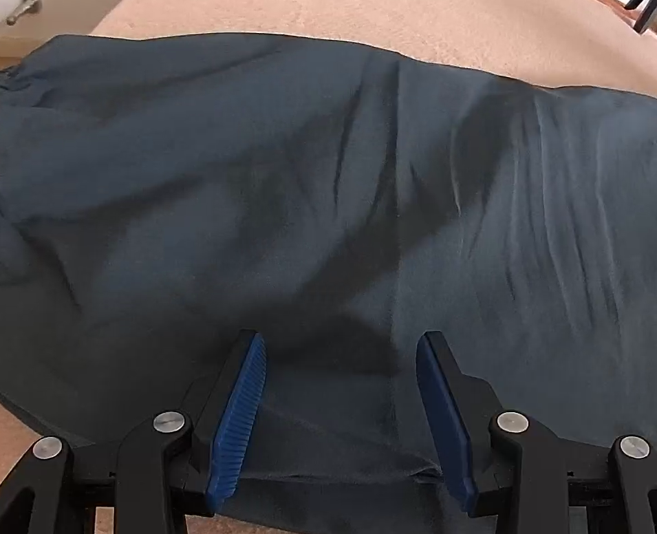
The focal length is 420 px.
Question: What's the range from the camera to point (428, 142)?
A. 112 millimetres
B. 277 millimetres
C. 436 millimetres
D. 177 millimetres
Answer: D.

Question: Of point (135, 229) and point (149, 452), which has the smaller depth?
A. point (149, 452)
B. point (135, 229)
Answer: A.

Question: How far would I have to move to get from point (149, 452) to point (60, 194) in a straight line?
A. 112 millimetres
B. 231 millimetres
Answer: A.

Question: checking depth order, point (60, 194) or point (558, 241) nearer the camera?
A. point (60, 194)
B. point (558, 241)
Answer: A.

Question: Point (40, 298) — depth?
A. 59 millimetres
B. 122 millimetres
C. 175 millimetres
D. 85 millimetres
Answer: B.

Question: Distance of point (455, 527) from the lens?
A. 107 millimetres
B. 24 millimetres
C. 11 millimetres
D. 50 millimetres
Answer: A.

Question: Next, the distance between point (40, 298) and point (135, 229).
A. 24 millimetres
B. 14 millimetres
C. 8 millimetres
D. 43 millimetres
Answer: D.

